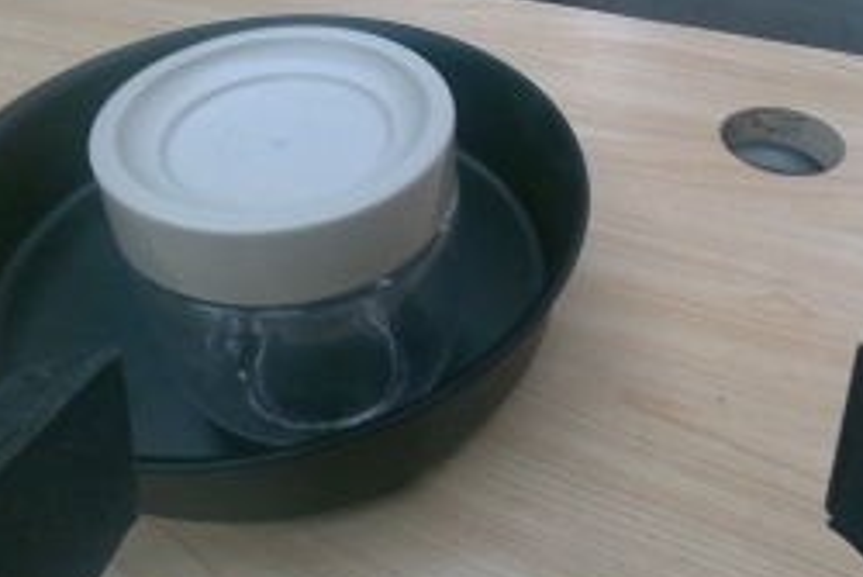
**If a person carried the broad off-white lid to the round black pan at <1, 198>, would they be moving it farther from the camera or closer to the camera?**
farther

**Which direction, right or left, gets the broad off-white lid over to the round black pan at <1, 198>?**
left

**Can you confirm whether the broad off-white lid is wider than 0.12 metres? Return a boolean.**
false

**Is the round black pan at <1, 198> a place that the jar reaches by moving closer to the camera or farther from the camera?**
farther

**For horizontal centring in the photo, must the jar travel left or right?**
right

